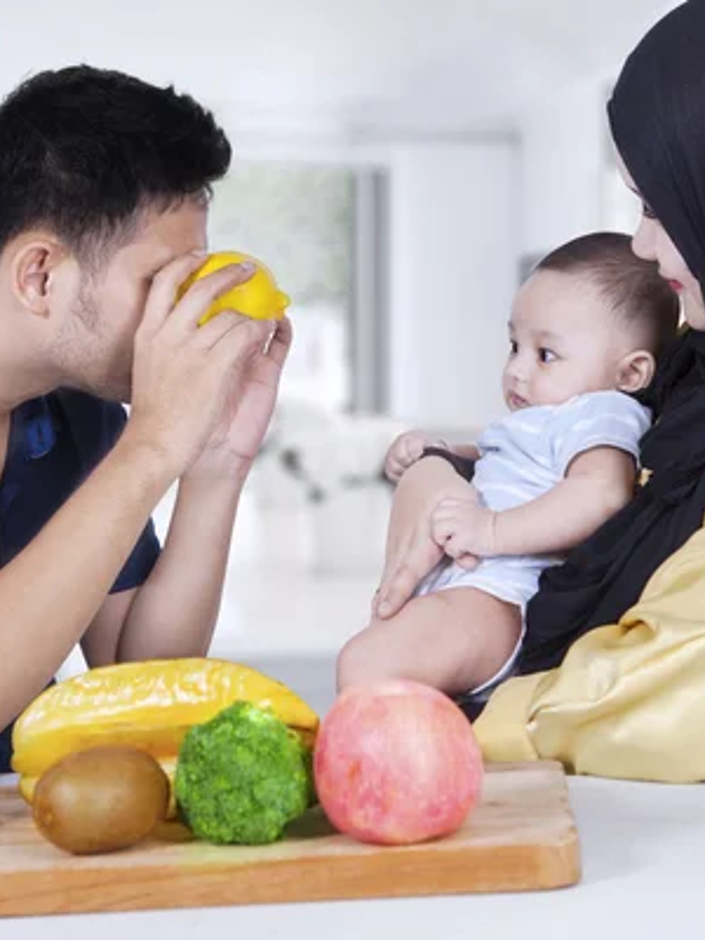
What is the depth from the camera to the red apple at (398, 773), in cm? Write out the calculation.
Edges: (312, 765), (483, 765)
True size across the line of sight: about 10.6 cm
Size in the image = 483 - 312 = 171 px
Focal length: about 1720 px
Distance from the camera = focal length * true size / size in the image = 1720 * 10.6 / 171 = 106.6 cm
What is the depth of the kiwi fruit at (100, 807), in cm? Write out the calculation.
Edges: (30, 800), (169, 800)
True size across the line of sight: about 8.5 cm
Size in the image = 169 - 30 = 139 px
Distance from the camera = focal length * true size / size in the image = 1720 * 8.5 / 139 = 105.2 cm
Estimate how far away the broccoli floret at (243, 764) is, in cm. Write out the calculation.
Edges: (243, 701), (243, 845)
True size across the line of sight: about 9.1 cm
Size in the image = 845 - 701 = 144 px
Distance from the camera = focal length * true size / size in the image = 1720 * 9.1 / 144 = 108.7 cm
